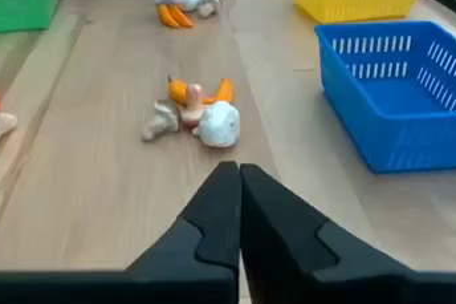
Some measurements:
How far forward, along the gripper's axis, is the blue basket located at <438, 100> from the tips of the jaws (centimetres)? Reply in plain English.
Close to 25.4 centimeters.
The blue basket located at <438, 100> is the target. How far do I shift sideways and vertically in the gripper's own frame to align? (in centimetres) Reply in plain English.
It's 19.6 centimeters right and 6.9 centimeters down.
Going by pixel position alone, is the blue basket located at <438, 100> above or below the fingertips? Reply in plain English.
The blue basket located at <438, 100> appears above the fingertips in the image.
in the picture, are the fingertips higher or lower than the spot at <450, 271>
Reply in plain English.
In the picture, the fingertips appear higher than the spot at <450, 271>.
